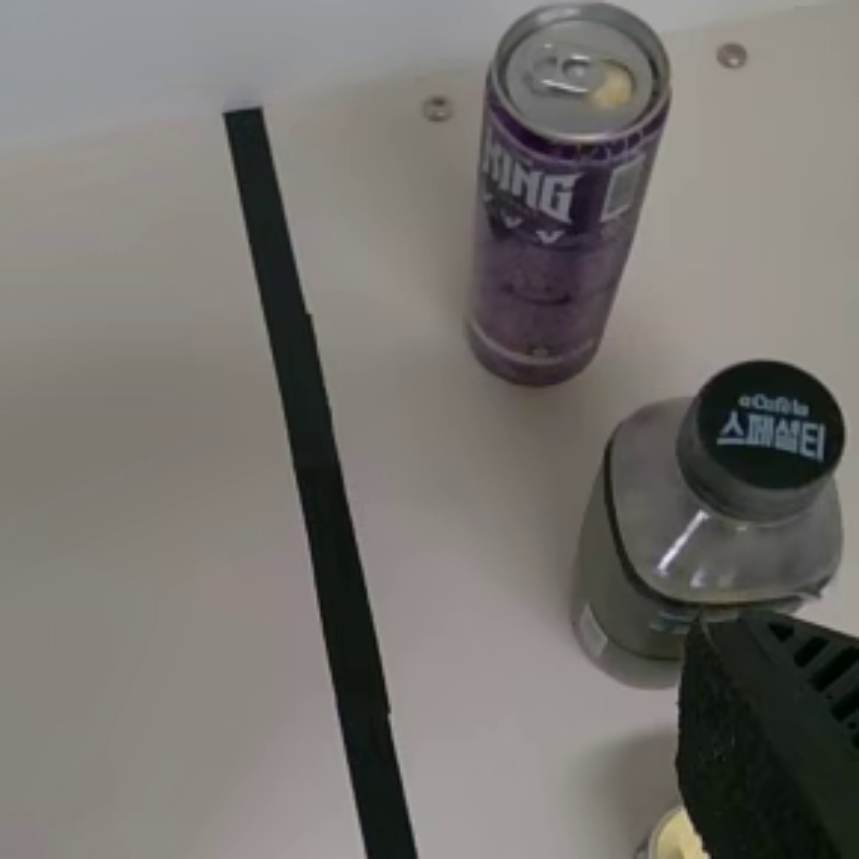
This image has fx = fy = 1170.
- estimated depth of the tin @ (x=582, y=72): 35.3 cm
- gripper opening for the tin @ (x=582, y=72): 5.3 cm
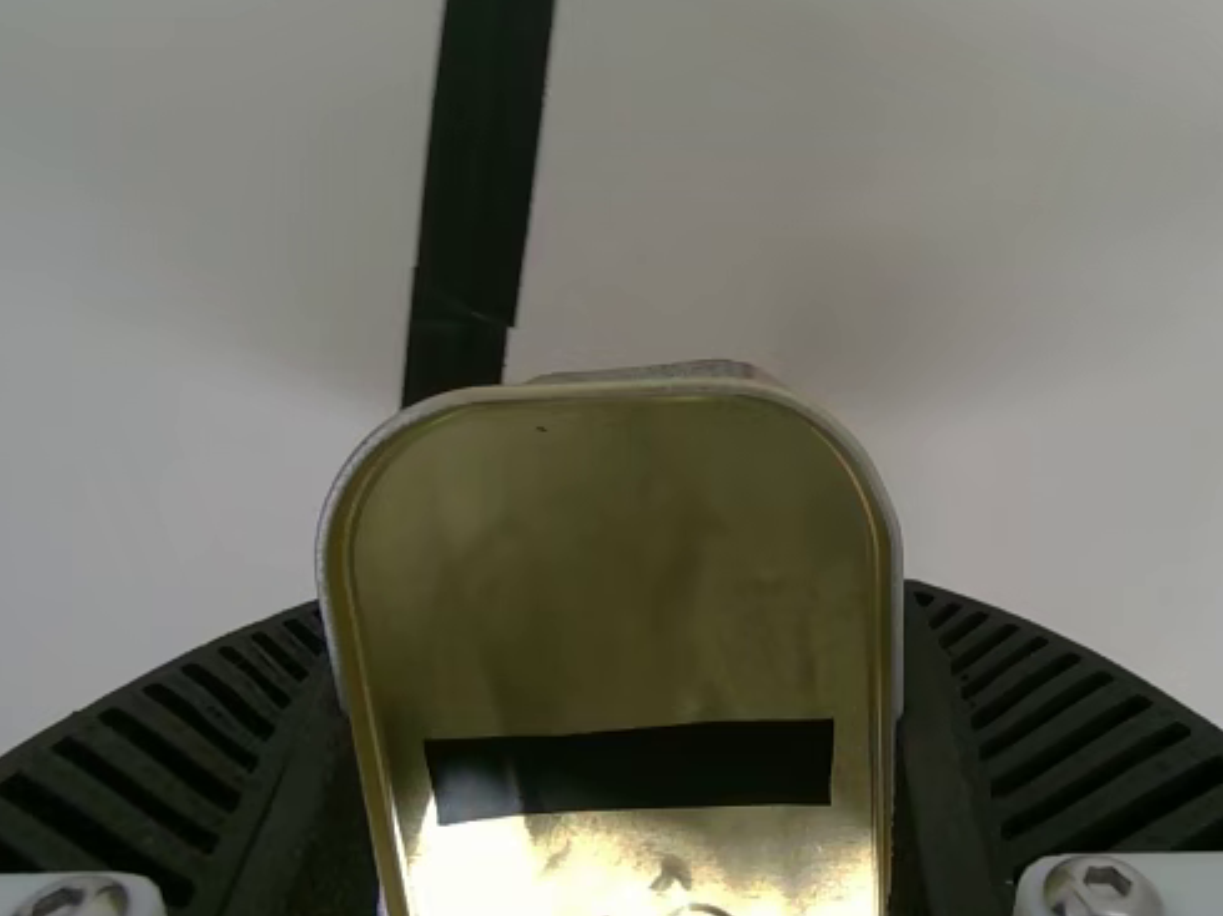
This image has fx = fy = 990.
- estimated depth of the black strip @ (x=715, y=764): 9.6 cm
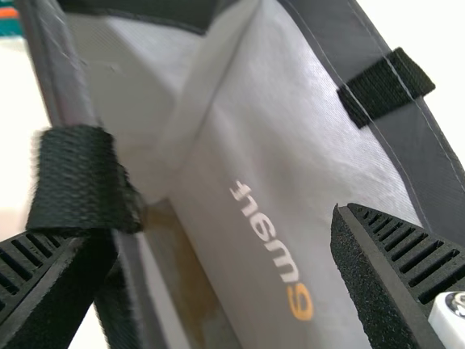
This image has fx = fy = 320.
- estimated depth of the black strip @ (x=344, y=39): 16.6 cm
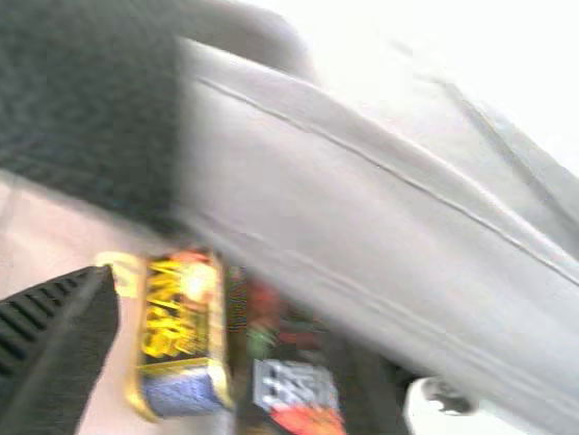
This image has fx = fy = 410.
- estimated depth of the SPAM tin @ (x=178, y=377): 20.9 cm
